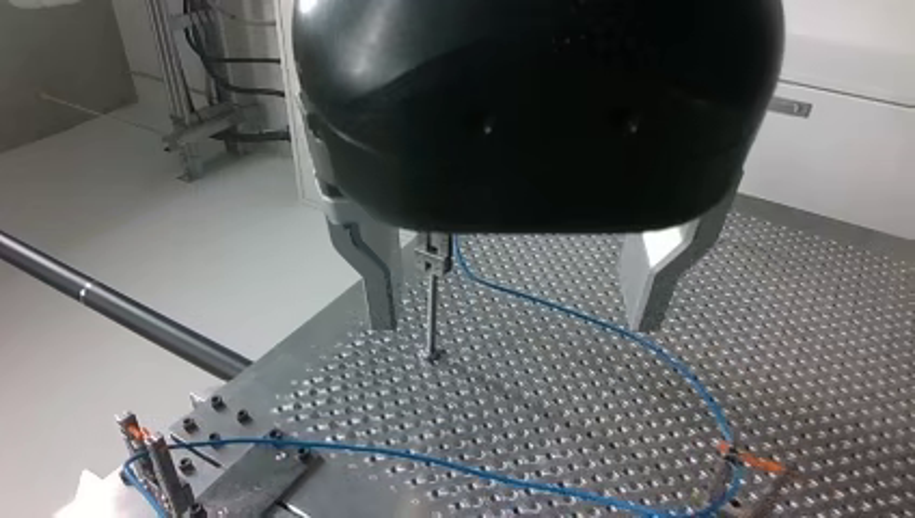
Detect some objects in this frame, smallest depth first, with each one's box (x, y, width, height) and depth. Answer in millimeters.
1. metal post: [145, 434, 49, 82], 354 mm
2. metal clamp fixture: [416, 233, 37, 130], 557 mm
3. metal post: [425, 274, 17, 89], 633 mm
4. black pole: [0, 231, 250, 149], 669 mm
5. metal post: [147, 0, 36, 121], 2040 mm
6. metal frame: [147, 0, 105, 181], 2145 mm

